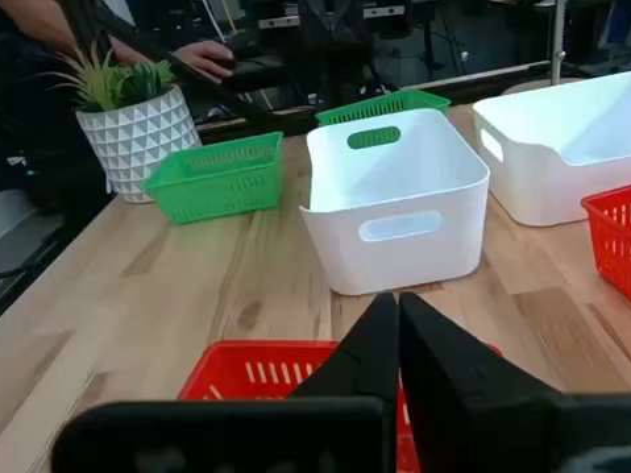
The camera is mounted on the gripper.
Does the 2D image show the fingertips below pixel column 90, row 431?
no
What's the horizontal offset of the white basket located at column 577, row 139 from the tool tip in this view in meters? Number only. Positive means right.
+0.228
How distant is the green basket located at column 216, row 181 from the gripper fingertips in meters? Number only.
0.384
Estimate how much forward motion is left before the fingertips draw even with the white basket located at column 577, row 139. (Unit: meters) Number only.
0.381
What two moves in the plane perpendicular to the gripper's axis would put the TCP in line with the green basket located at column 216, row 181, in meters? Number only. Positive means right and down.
[-0.162, +0.047]
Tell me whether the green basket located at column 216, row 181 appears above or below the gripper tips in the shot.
above
